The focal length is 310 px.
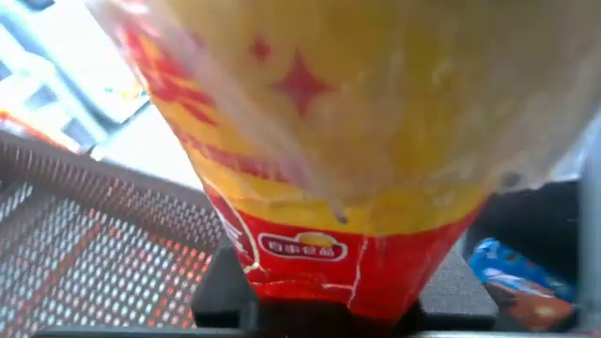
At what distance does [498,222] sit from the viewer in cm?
52.9

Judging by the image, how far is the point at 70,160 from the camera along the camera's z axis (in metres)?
0.33

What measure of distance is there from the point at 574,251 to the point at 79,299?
64.5cm

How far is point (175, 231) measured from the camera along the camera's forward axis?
12.80 inches

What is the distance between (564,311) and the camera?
454mm

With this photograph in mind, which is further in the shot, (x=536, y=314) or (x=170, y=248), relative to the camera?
(x=536, y=314)

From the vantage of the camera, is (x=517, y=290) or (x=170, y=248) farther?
(x=517, y=290)

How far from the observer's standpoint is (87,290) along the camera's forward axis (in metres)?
0.31

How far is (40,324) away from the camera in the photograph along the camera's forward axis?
296 mm

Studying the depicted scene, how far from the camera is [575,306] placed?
0.45 meters

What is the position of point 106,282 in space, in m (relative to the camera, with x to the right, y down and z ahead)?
(-0.200, 0.113, 0.315)

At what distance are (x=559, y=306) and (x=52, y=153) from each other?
0.71 metres

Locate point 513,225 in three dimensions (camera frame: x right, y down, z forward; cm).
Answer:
(35.8, 8.8, 51.0)

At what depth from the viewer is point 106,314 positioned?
0.30 m

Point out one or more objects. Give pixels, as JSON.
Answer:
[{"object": "can", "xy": [328, 141]}]

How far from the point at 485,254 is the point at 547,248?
3.41 inches

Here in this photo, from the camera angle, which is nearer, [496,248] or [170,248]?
[170,248]

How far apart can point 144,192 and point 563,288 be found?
0.60 metres
